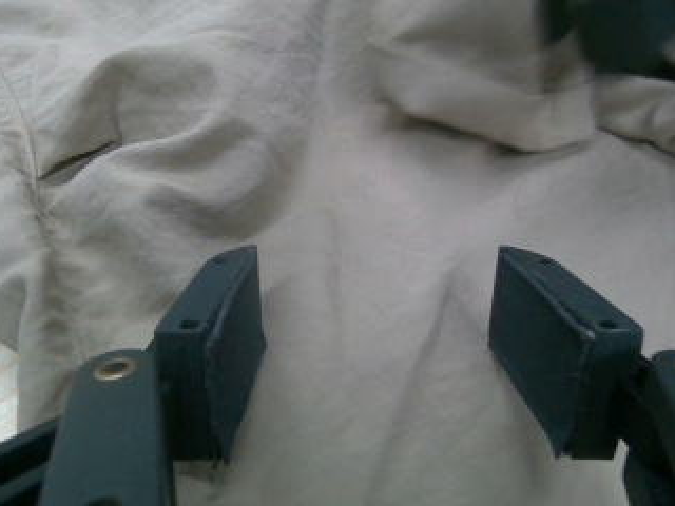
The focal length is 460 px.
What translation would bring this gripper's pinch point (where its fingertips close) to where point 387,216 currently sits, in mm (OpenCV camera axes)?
(4, -17, 4)

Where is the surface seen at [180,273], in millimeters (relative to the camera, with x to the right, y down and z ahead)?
(-32, 4, 92)

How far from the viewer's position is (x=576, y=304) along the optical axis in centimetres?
7.2

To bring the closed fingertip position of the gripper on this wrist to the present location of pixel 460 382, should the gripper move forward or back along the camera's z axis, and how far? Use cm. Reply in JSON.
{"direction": "back", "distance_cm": 1.9}

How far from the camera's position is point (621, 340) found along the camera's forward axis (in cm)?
6.3

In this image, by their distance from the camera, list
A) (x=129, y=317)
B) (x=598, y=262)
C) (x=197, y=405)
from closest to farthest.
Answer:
1. (x=197, y=405)
2. (x=129, y=317)
3. (x=598, y=262)

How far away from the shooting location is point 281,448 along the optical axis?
84 mm

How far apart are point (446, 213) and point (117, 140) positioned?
0.08 m

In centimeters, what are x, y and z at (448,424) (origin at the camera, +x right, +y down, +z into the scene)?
(2.2, 3.4, 8.9)

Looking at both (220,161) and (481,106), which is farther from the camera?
(481,106)

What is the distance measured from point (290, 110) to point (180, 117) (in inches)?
1.21

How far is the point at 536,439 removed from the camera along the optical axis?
0.294ft

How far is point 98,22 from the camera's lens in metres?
0.16

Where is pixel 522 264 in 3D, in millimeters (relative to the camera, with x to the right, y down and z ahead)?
(35, 2, 86)

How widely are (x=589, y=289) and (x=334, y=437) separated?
5.2cm

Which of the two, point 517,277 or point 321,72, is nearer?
point 517,277

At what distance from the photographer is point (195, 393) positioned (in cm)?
6.6

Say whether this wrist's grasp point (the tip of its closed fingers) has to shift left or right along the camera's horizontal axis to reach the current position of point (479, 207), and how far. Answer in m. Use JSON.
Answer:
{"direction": "right", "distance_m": 0.030}

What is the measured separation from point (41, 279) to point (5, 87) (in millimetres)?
74

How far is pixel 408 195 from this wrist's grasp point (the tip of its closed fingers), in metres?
0.03

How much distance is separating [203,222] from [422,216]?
55 mm

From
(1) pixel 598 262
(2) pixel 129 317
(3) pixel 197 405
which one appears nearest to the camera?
(3) pixel 197 405

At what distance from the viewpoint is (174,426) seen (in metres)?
0.07

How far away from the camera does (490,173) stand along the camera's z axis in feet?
0.44

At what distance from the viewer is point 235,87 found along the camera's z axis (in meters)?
0.10

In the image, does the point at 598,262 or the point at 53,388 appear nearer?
the point at 53,388

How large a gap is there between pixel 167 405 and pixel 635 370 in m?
0.07
